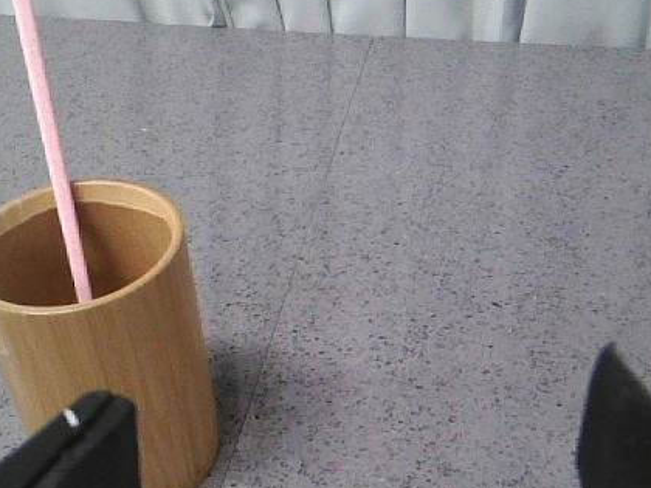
If the gripper swept sideways toward the cup, which of its sides, left or right, would the gripper reach last, as seen from the camera? Left.
Is the cup closer to the left or right edge of the photo? Left.
